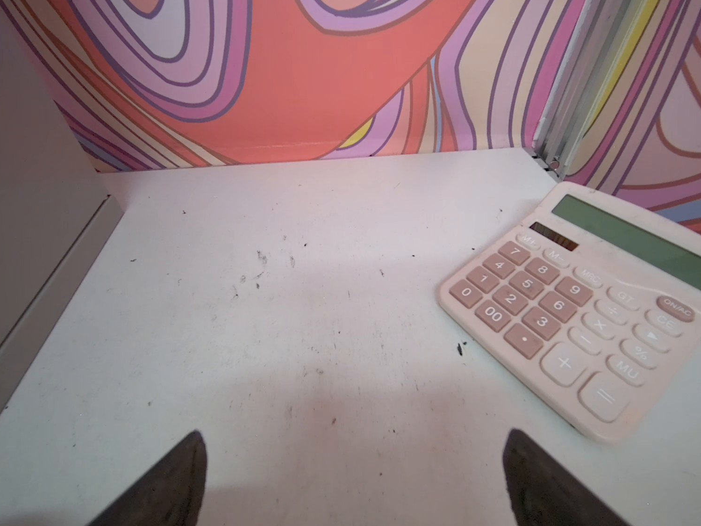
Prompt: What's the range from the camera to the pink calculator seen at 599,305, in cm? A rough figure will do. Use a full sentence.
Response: The pink calculator seen at 599,305 appears at a camera distance of 19 centimetres.

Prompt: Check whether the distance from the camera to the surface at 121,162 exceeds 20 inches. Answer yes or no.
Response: No

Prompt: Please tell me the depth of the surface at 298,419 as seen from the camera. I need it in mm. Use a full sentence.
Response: The surface at 298,419 lies at roughly 174 millimetres from the camera.

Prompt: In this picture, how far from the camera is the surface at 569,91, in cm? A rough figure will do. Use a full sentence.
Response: The estimated depth of the surface at 569,91 from the camera is 37 centimetres.

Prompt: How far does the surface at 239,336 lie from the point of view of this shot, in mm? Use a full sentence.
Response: The surface at 239,336 has a depth from the camera of 211 millimetres.

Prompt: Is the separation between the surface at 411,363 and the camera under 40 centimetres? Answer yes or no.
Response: Yes

